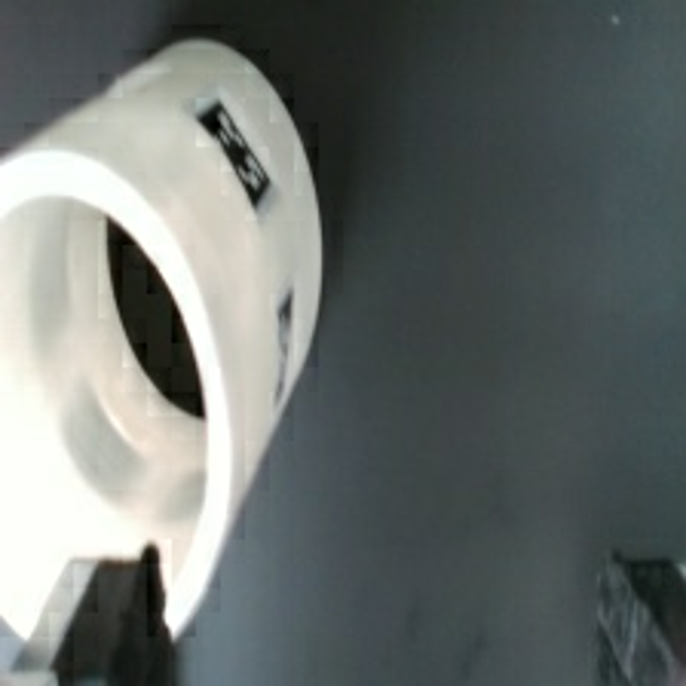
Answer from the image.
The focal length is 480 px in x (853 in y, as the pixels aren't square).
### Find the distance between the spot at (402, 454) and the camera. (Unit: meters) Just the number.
0.207

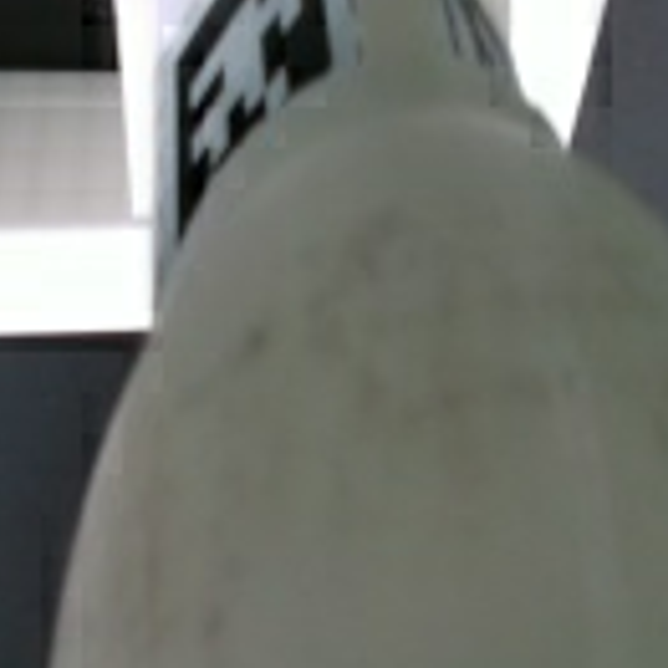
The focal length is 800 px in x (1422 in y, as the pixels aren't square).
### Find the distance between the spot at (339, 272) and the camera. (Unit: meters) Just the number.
0.051

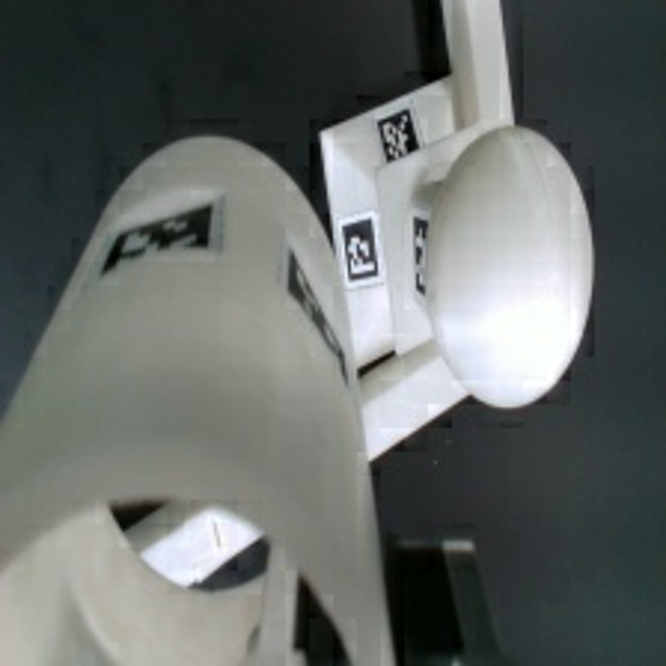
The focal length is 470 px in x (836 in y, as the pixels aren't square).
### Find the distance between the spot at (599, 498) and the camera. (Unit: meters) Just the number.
0.354

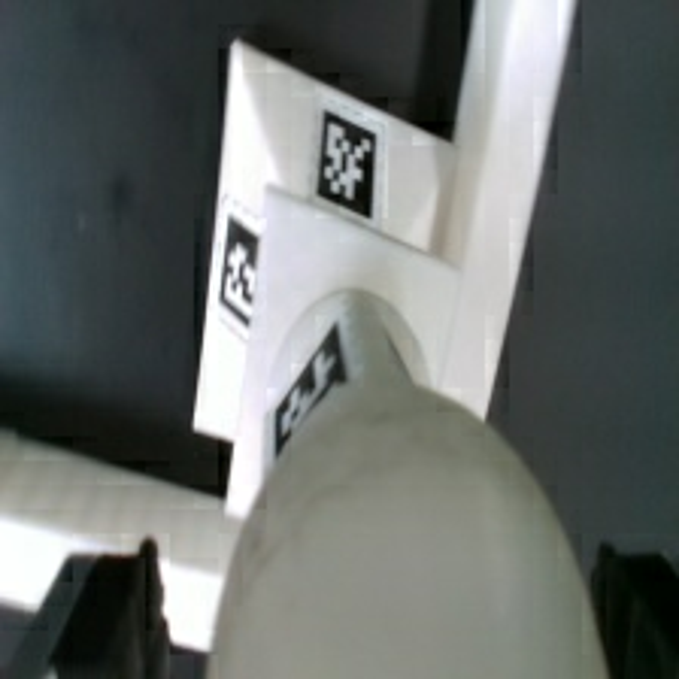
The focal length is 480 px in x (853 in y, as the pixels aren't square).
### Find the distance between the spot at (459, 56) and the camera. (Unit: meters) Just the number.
0.185

